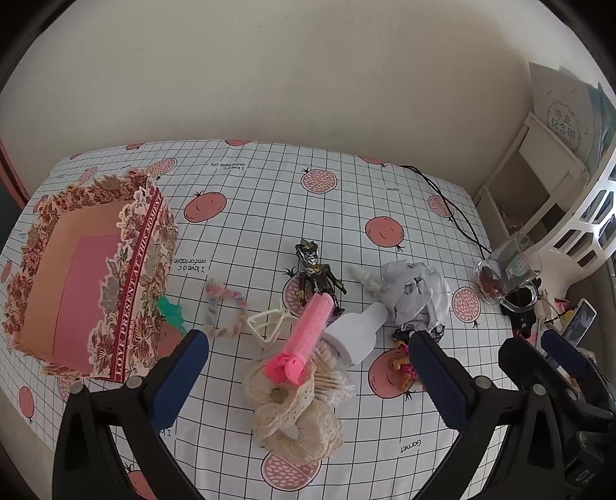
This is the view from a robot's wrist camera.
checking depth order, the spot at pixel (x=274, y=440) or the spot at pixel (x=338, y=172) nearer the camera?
spot at pixel (x=274, y=440)
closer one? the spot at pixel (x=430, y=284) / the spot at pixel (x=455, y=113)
spot at pixel (x=430, y=284)
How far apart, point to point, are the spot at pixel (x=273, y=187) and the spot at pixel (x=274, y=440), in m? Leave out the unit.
0.364
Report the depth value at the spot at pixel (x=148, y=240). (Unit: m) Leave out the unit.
0.223
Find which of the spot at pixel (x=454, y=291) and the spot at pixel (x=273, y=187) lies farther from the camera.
spot at pixel (x=273, y=187)
